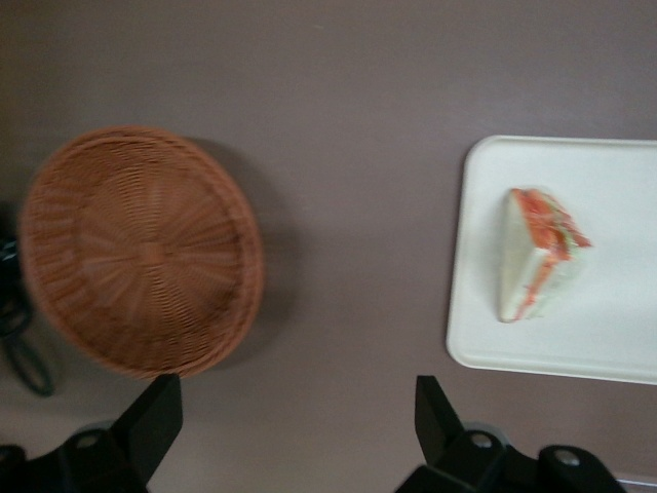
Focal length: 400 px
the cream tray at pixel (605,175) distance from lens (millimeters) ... 419
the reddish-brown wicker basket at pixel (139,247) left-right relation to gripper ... left
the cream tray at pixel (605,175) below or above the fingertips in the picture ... above
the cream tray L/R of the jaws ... right
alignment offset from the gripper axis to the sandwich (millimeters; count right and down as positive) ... [+196, -20]
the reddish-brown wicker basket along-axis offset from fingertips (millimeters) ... 331
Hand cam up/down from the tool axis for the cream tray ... up
